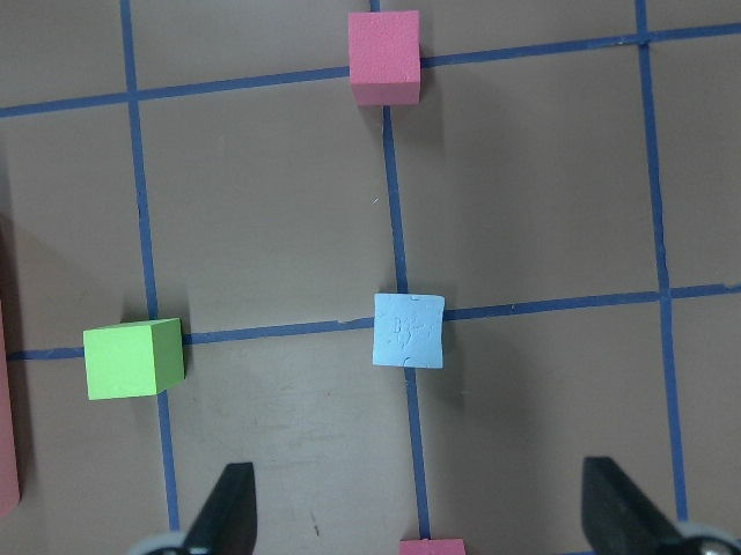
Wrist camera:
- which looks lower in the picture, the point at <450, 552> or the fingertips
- The point at <450, 552>.
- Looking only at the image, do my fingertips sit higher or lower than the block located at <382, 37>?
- Lower.
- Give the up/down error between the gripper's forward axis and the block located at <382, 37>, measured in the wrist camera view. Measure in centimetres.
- Up 22.4 cm.
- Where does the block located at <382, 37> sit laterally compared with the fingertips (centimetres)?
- Left 0.7 cm.
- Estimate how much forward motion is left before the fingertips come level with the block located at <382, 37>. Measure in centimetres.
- 31.0 cm.
